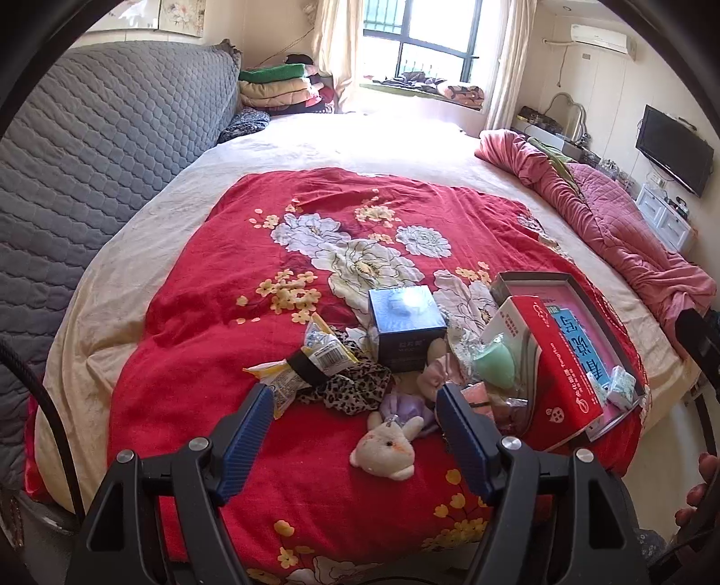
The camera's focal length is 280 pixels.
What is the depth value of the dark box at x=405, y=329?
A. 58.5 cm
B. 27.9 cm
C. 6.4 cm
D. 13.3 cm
B

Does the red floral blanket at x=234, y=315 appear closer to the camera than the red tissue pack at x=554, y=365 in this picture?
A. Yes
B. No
B

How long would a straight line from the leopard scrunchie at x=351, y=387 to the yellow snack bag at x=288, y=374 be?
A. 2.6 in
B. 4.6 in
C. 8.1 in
A

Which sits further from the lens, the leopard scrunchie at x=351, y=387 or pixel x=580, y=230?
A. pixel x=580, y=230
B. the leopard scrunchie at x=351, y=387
A

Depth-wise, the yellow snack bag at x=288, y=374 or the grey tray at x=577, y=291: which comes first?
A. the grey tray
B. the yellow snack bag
B

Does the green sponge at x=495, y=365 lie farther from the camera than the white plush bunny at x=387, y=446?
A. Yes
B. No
A

